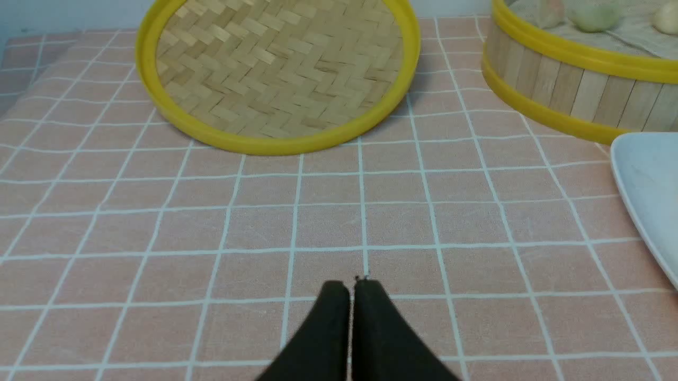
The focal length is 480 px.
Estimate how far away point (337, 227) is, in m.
0.328
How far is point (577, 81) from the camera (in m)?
0.369
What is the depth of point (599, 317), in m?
0.270
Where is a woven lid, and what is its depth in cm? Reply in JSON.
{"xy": [275, 74], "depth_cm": 46.0}
